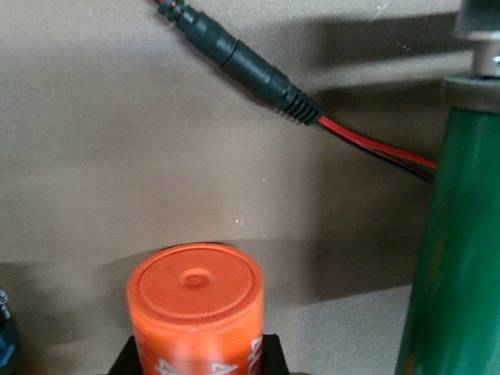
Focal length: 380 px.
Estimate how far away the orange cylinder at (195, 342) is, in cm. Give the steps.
Real size ≈ 4.2 cm
Edges: (137, 342), (261, 342)
Apparent size = 261 - 137 = 124 px
Depth = focal length × real size / apparent size = 380 × 4.2 / 124 = 12.9 cm
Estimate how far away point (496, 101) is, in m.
0.073
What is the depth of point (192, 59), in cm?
11.8
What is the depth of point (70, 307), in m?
0.150
